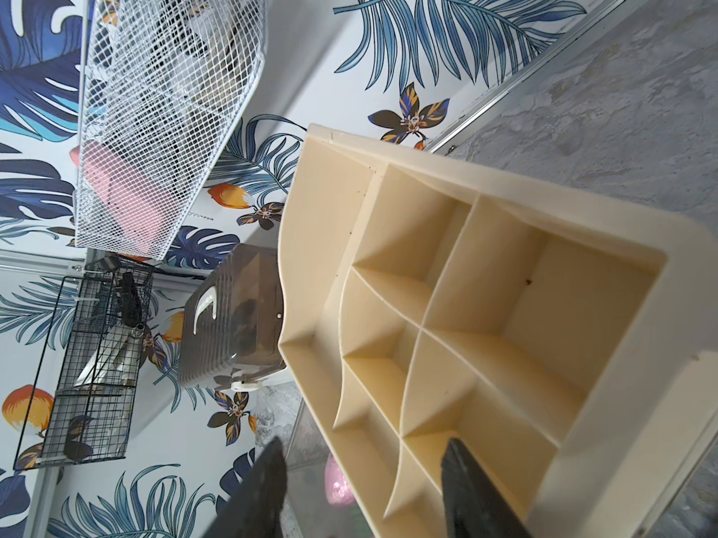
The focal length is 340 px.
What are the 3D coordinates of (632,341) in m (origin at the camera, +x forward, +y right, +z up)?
(0.072, 0.059, -0.014)

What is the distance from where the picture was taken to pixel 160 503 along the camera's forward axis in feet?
2.455

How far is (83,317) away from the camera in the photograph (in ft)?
2.441

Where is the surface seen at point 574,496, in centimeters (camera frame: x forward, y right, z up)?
(8.3, 5.3, -5.2)

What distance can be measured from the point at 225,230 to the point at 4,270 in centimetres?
44.8

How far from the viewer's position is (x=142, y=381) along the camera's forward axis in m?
0.803

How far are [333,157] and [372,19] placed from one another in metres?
0.257

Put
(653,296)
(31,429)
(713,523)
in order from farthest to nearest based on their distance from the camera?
(31,429)
(713,523)
(653,296)

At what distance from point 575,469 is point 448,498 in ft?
0.104

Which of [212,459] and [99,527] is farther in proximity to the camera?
[212,459]

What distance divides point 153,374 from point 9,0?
69.7cm

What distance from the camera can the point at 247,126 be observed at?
0.512 meters

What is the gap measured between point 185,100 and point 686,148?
0.429 m

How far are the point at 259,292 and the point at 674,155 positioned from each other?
0.505m

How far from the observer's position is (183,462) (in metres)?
0.799

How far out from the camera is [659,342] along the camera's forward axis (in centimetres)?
7.2

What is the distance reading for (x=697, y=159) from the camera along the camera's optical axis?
28.1cm

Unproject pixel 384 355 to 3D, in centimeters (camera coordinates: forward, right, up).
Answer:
(19.3, 1.4, -4.6)

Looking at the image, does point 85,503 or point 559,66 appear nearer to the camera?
point 559,66

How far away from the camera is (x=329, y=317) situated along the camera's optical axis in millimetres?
264

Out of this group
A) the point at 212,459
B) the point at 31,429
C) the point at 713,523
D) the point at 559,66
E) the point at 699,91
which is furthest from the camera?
the point at 212,459

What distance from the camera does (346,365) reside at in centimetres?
17.9

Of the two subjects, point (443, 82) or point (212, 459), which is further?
point (212, 459)
